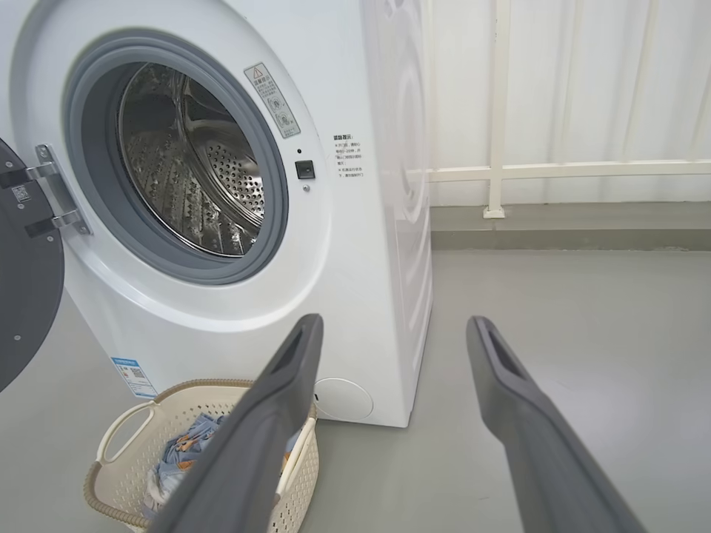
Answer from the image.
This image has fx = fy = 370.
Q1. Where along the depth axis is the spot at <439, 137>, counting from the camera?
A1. About 1.173 m

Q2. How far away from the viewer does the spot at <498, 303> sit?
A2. About 0.886 m

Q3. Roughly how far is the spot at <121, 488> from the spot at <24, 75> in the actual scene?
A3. About 0.547 m

